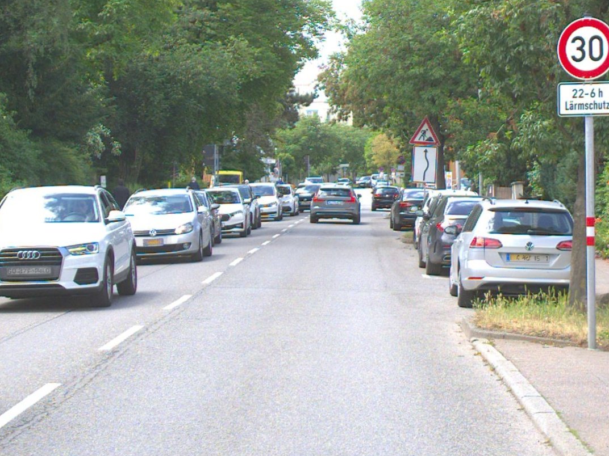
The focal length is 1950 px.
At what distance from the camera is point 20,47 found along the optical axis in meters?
55.6

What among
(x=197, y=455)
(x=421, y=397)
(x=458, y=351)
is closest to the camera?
(x=197, y=455)

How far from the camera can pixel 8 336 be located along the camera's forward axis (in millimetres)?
20266

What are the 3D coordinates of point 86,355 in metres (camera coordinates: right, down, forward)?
(-1.97, 1.14, 17.61)

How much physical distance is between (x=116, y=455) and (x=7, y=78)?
4370 cm

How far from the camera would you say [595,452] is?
11.2m

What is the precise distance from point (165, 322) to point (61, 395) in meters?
7.17

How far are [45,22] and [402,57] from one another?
405 inches

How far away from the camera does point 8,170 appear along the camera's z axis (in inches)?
1828

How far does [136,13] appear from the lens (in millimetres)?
59445

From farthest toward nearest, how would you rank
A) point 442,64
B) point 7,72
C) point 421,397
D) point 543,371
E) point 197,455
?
point 7,72, point 442,64, point 543,371, point 421,397, point 197,455

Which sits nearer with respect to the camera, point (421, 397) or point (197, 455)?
point (197, 455)

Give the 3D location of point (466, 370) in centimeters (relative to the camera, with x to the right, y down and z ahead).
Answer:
(139, 122, 1674)

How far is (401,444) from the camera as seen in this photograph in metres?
11.9

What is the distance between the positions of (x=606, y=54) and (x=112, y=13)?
43.6 m

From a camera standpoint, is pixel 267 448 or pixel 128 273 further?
pixel 128 273

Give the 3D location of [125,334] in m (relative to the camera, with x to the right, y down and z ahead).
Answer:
(-1.81, 1.08, 19.77)

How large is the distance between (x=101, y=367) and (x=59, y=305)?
29.6ft

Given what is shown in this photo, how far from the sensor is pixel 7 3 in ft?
185

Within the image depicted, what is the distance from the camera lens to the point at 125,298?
2521cm

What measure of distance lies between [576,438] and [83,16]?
43.7 meters

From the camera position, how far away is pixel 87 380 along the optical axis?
50.5 feet

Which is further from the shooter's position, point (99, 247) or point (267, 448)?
point (99, 247)
